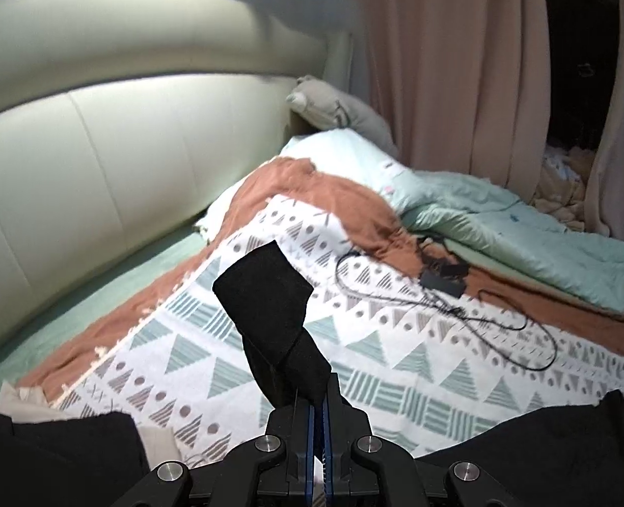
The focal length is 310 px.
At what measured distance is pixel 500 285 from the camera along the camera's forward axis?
641 millimetres

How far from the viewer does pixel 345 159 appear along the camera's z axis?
0.81 m

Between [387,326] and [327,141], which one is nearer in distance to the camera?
[387,326]

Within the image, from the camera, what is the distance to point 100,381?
34.0 centimetres

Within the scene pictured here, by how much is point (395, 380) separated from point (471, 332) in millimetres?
196

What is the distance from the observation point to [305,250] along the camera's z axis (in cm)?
60.8

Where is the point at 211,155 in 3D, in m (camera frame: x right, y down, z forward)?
(-0.247, -0.250, 0.728)

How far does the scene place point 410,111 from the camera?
122.8 cm

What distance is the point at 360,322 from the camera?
1.657 ft

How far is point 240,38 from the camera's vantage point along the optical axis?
724 mm

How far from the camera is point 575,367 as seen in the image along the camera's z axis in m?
0.42

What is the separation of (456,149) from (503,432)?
3.701 ft

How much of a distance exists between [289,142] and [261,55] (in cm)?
31.0

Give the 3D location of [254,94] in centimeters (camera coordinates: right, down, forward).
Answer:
(-16.7, -47.9, 83.5)

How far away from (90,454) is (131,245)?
47.1 centimetres

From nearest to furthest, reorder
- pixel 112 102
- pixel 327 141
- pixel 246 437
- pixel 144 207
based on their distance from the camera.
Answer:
1. pixel 246 437
2. pixel 112 102
3. pixel 144 207
4. pixel 327 141

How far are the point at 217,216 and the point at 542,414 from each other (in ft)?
2.54

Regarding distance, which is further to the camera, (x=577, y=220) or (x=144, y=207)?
(x=577, y=220)

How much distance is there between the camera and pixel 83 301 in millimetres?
489

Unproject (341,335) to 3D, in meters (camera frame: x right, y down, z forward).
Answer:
(0.046, 0.127, 0.476)

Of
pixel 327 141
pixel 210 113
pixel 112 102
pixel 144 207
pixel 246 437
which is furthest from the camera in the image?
pixel 327 141

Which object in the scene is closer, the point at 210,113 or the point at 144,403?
the point at 144,403

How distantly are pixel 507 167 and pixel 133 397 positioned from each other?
1.33 meters
